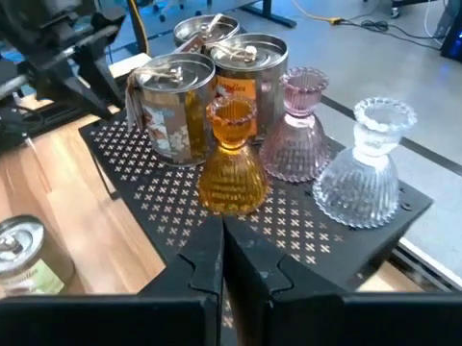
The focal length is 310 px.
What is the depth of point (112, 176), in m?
0.32
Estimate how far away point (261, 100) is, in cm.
29.7
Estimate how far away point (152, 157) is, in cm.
33.7
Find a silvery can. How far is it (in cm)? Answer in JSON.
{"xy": [176, 81], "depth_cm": 27.3}
